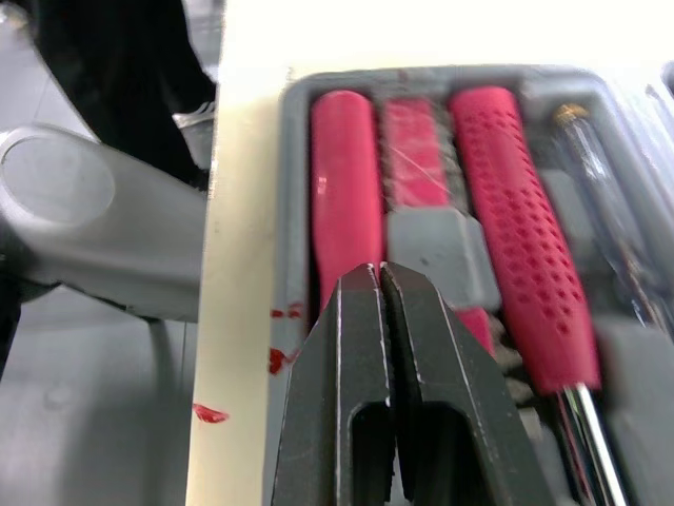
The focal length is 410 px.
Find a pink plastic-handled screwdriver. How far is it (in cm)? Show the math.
Position in the image: (546, 311)
Edge pixels: (503, 309), (581, 287)
Apparent span = √((581 − 503)² + (309 − 287)²) = 81 px
Physical span ≈ 2.1 cm
Depth = focal length × physical span ÷ apparent span = 410 × 2.1 ÷ 81 = 10.6 cm
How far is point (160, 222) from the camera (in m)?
0.276
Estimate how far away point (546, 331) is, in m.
0.103
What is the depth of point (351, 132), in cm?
13.2
